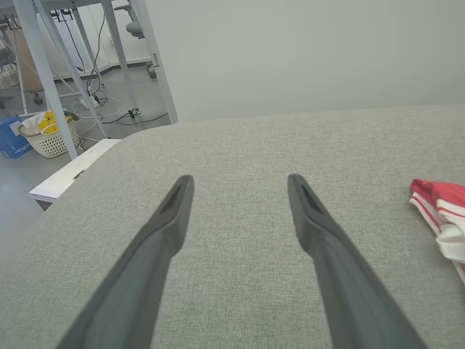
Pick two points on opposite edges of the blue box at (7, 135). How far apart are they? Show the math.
True size ≈ 22.8 cm
Edge pixels: (0, 120), (17, 157)
Apparent size = √((17 − 0)² + (157 − 120)²) = 41 px
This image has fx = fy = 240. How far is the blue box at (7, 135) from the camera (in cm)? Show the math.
Depth = focal length × true size ÷ apparent size = 240 × 22.8 ÷ 41 = 133.5 cm
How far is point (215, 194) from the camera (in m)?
0.280
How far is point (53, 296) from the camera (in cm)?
21.1
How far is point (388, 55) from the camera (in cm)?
55.1
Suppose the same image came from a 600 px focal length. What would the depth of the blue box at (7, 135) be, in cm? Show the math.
Depth = focal length × true size ÷ apparent size = 600 × 22.8 ÷ 41 = 333.7 cm
